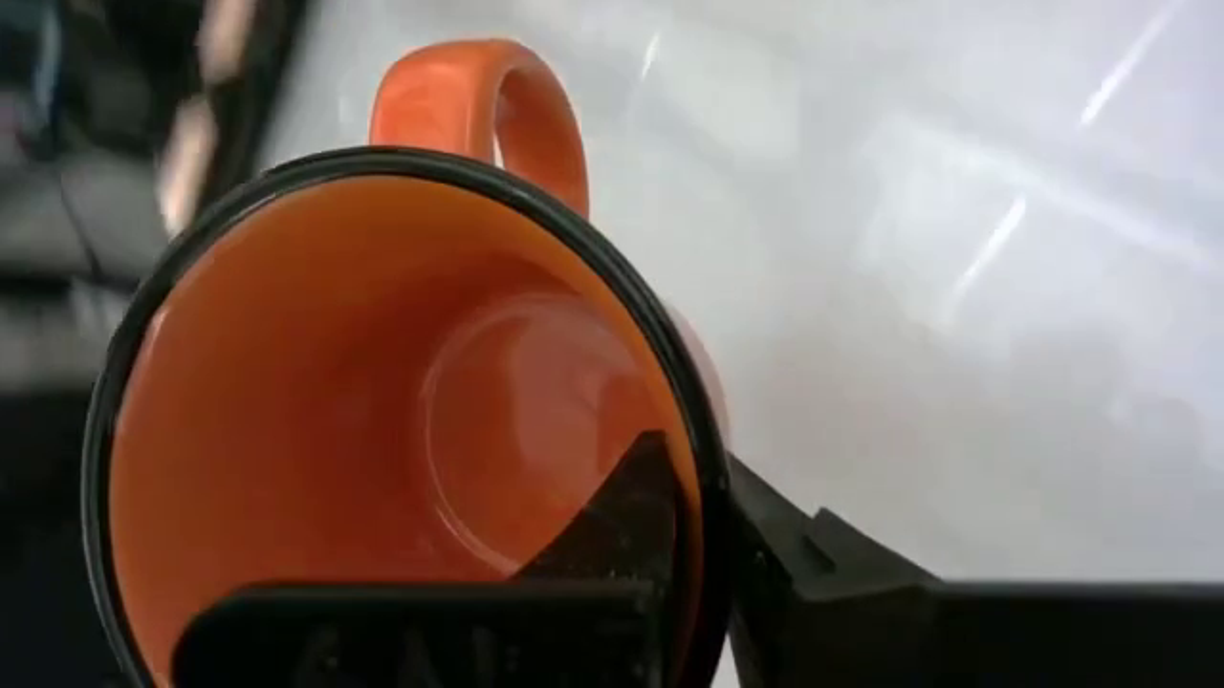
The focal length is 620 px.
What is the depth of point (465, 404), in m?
0.149
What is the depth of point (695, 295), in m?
0.292
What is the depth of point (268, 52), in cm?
50.5
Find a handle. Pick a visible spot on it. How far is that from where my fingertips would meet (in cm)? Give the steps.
Where the fingertips would meet: pixel (675, 453), depth ~ 10.9 cm
Handle: pixel (479, 109), depth ~ 12.2 cm
Forward = object depth - fingertip depth = 12.2 - 10.9 = 1.3 cm
Right of the fingertips ~ -3.7 cm
Down from the fingertips ~ -6.6 cm
Distance = sqrt(forward**2 + right**2 + down**2) = sqrt(1.3**2 + (-3.7)**2 + (-6.6)**2) = 7.7 cm
